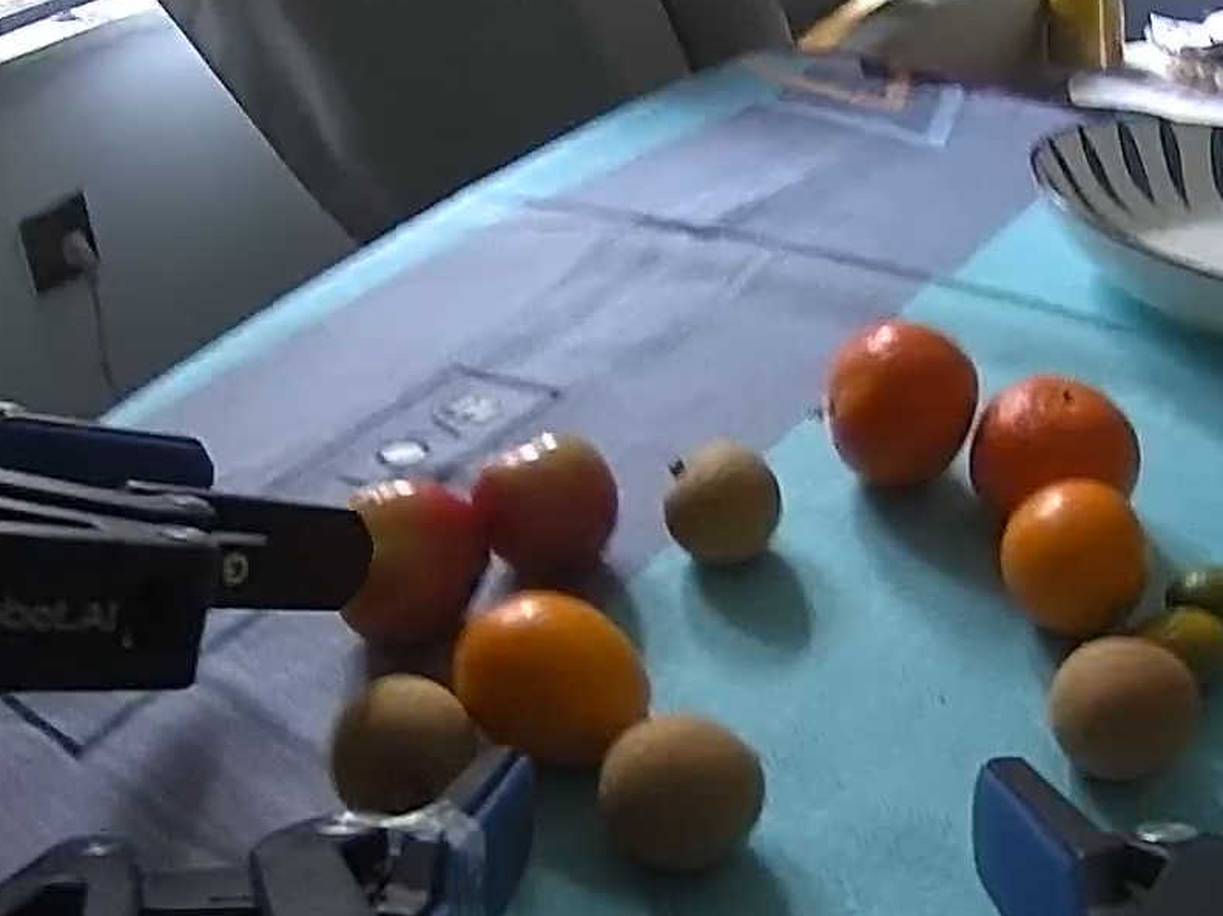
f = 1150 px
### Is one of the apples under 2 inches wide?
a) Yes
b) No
a

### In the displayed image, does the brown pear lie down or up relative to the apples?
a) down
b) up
a

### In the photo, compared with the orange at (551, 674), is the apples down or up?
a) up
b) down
a

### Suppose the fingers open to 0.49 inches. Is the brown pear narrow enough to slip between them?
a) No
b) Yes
a

